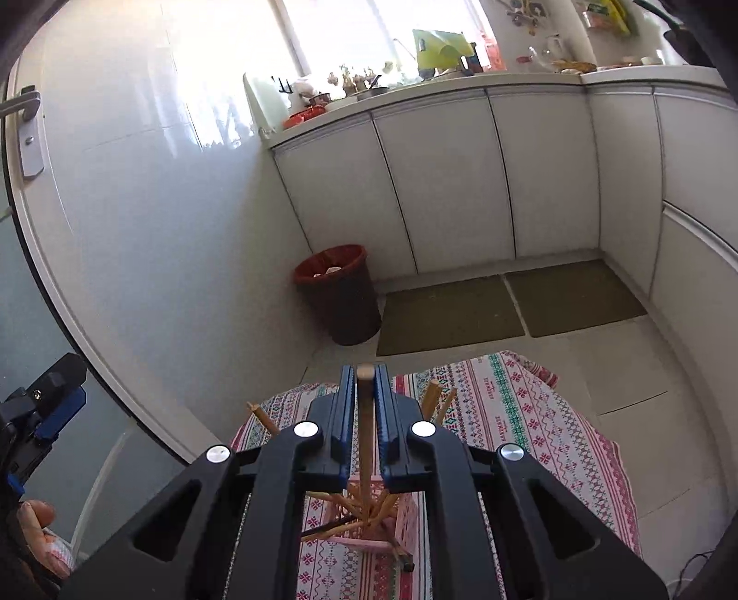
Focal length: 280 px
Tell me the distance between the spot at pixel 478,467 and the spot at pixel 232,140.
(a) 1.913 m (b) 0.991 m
b
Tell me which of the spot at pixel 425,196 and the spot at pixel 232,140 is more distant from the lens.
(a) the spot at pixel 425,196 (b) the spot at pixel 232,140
a
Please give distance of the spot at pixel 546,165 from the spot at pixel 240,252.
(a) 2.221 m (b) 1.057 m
b
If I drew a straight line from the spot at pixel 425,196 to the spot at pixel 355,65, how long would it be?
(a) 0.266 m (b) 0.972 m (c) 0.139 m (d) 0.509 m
b
